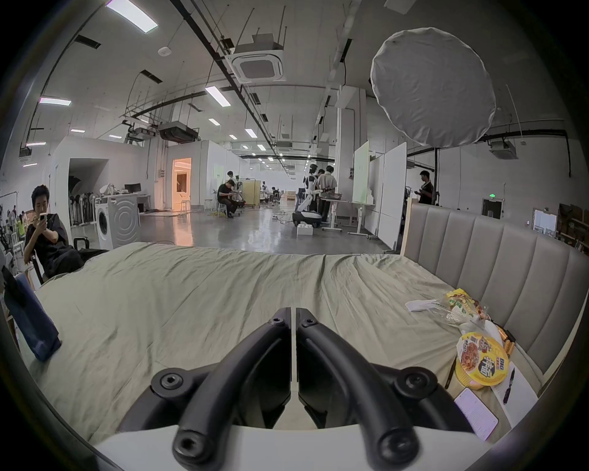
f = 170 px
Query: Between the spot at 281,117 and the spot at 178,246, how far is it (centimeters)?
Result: approx 758.2 cm
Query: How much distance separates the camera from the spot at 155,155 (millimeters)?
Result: About 5176 mm from the camera.
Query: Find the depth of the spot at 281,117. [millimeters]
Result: Roughly 6440 mm from the viewpoint.
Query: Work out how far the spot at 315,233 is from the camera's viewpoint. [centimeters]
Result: 372.7 cm from the camera.
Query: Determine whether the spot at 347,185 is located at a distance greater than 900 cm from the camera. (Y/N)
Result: N
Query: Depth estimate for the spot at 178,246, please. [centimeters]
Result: Maybe 94.7 cm.
